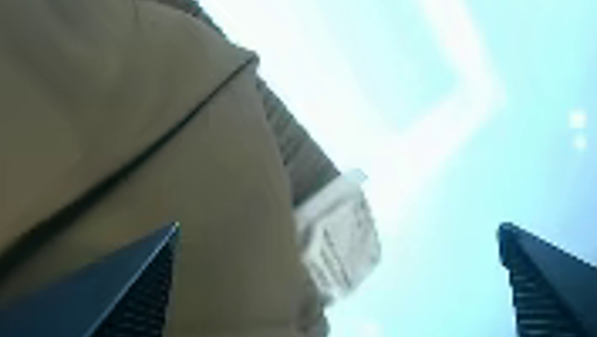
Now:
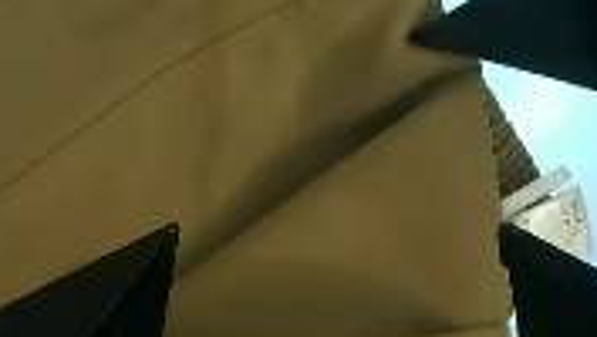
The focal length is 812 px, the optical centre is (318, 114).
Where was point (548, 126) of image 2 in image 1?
[375, 121]
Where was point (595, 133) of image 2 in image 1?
[428, 123]
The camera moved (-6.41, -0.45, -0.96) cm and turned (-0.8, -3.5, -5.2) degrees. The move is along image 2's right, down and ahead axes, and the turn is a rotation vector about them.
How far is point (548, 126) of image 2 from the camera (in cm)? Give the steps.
Same point in image 1: (375, 121)
Lens distortion: small
Without the rotation = (375, 121) rotated by (0.8, 3.5, 5.2) degrees = (425, 117)
Disparity in x = 425 - 548 = -123 px
Pixels from centre = 425 - 318 = 107 px
Depth = (focal length · move right - pixels from centre · move ahead) / disparity = (812 · (-6.41) - 107 · (-0.96)) / (-123) = (-5204.92 - (-102.72)) / (-123) = -5102.2 / (-123) = 41.5 cm
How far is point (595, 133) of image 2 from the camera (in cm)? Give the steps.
Same point in image 1: (428, 123)
Lens distortion: small
Without the rotation = (428, 123) rotated by (0.8, 3.5, 5.2) degrees = (478, 124)
Disparity in x = 478 - 595 = -117 px
Pixels from centre = 478 - 318 = 160 px
Depth = (focal length · move right - pixels from centre · move ahead) / disparity = (812 · (-6.41) - 160 · (-0.96)) / (-117) = (-5204.92 - (-153.6)) / (-117) = -5051.32 / (-117) = 43.2 cm
